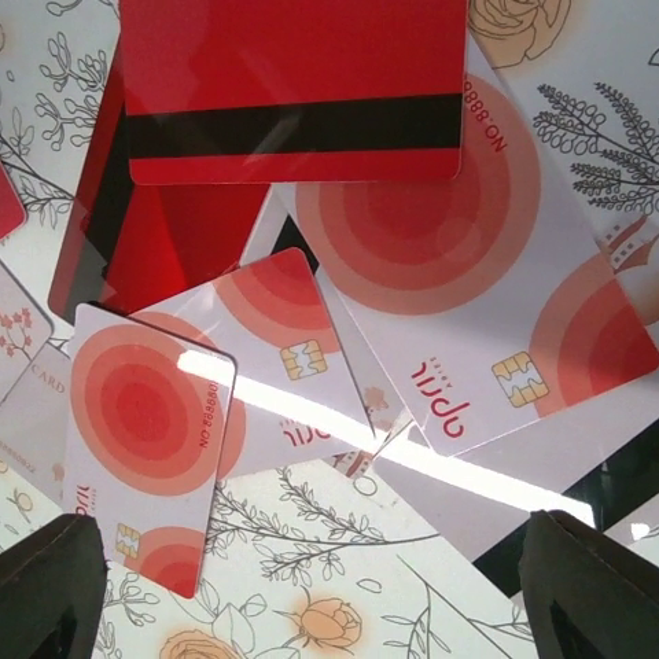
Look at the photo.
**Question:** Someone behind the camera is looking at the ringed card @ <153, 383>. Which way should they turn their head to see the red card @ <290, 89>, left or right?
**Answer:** right

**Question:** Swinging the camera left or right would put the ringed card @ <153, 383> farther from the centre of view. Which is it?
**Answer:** right

